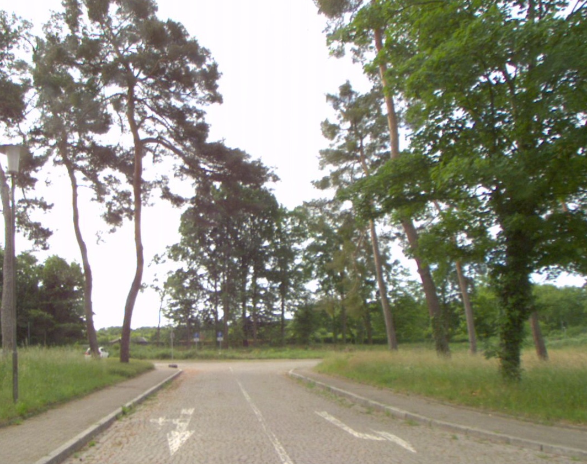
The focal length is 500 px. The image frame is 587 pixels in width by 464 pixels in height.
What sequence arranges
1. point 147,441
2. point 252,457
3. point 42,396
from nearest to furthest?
point 252,457, point 147,441, point 42,396

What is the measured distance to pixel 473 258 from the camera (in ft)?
47.8

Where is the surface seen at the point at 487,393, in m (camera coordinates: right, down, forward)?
(4.08, 3.50, 11.28)

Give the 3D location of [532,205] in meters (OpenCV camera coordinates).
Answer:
(4.78, -0.37, 12.05)

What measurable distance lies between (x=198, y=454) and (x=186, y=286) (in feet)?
229

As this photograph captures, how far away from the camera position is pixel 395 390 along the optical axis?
50.2 feet

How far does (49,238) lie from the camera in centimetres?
1793

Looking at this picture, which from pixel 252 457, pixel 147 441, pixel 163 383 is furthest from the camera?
pixel 163 383

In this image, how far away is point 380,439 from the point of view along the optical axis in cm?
857

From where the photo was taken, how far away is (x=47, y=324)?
7258 cm

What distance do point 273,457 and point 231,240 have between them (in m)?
74.9

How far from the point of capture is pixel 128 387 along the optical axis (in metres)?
16.6

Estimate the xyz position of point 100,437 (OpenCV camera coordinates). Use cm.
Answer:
(-347, 360, 805)

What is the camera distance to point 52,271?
73146 millimetres

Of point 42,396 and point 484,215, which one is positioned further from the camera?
point 484,215

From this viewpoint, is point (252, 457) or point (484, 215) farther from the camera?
point (484, 215)

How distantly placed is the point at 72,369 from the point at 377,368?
10.9 metres

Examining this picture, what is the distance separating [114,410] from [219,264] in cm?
6815

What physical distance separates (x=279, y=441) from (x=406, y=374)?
879 cm

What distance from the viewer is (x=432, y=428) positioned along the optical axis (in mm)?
9756

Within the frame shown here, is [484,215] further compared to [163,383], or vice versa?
[163,383]

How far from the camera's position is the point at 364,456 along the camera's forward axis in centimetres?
700

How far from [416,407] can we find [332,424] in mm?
3045
